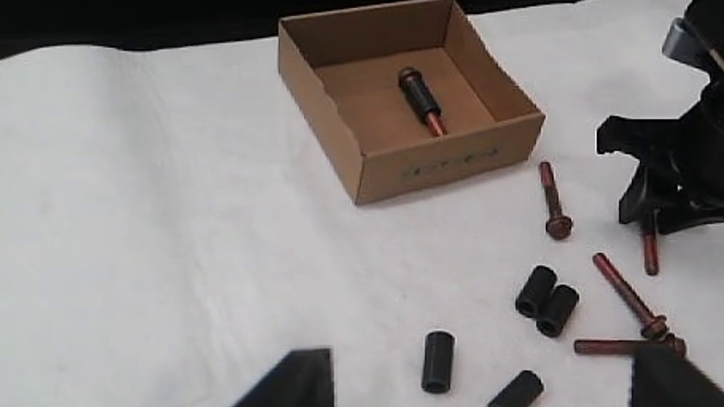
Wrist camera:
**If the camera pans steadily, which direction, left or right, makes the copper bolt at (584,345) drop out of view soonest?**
left

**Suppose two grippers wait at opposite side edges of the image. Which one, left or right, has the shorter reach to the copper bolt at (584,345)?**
right

